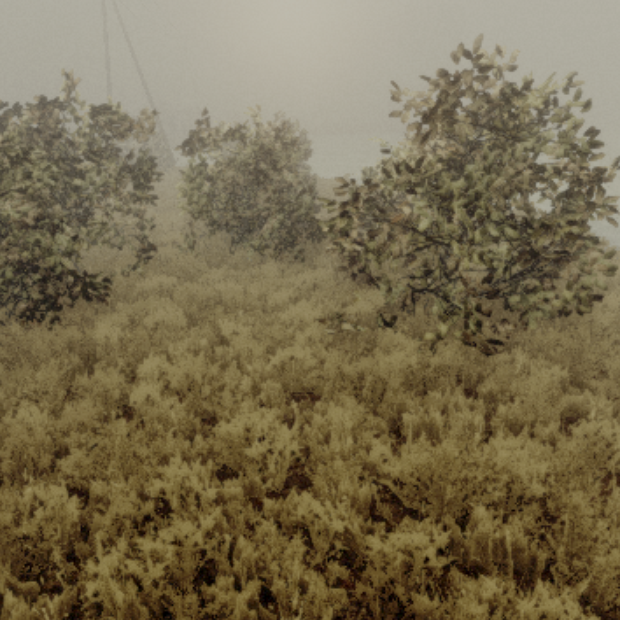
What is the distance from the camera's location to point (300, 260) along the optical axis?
12.0 metres

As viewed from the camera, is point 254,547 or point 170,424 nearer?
point 254,547

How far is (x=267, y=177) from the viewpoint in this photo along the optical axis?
10.1 meters

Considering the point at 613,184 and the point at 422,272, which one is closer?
the point at 422,272

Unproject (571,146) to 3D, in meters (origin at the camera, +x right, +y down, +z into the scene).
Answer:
(3.06, -1.94, 6.58)

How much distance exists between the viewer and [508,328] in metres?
7.96

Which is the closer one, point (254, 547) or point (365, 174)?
point (254, 547)

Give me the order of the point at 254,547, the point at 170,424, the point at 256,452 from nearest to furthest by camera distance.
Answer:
the point at 254,547 → the point at 256,452 → the point at 170,424

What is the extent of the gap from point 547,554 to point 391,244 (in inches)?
166

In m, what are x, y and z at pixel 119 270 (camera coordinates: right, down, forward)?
(-3.56, -0.76, 10.31)

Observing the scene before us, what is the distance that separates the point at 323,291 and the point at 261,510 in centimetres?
511

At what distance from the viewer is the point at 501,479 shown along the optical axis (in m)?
4.86

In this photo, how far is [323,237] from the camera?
1153 centimetres

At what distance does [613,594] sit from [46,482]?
459 cm

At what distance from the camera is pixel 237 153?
10592 millimetres

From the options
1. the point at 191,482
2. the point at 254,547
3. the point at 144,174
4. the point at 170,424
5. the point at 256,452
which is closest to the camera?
the point at 254,547

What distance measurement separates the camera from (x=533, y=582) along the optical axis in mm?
4328

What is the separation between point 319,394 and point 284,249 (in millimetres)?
5288

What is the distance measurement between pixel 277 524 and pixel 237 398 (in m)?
1.69

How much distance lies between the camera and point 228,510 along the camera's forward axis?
4.79 m
